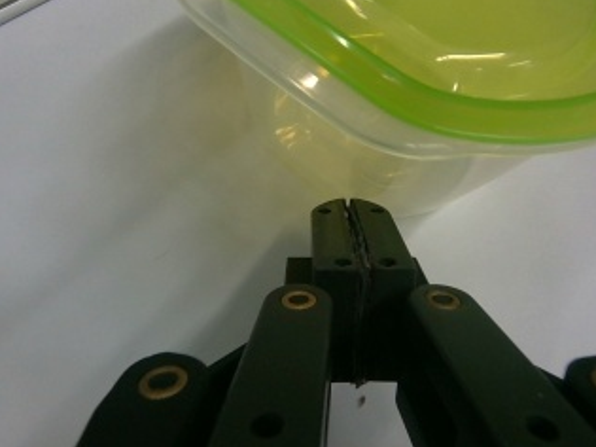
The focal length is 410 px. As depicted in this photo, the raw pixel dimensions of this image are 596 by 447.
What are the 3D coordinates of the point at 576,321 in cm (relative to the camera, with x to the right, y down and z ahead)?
(8.0, 2.8, 11.5)

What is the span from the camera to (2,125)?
12.2 centimetres

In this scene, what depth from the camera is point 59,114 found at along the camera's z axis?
0.125 m

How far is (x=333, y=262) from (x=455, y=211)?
65 millimetres

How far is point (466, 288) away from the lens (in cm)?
11.6

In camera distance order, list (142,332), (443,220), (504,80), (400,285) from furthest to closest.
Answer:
1. (504,80)
2. (443,220)
3. (142,332)
4. (400,285)

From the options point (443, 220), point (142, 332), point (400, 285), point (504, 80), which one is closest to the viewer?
point (400, 285)

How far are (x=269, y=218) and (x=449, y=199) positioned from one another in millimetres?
57

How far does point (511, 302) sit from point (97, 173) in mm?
124

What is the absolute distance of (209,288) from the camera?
0.108 m

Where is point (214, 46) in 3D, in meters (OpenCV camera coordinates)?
(-0.029, -0.062, 0.144)

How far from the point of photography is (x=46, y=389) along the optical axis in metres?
0.094

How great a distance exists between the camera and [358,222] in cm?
9.2

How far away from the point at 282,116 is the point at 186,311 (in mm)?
61

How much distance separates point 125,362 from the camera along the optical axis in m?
0.098

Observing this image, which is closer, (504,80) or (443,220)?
(443,220)

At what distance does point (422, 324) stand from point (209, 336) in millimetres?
58

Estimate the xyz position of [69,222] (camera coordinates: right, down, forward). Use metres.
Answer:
(-0.061, 0.000, 0.111)

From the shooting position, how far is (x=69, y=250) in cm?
10.8

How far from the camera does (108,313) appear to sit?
0.103 metres

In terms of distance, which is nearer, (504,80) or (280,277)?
(280,277)

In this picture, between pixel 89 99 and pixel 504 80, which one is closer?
pixel 89 99

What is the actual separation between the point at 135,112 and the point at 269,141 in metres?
0.044
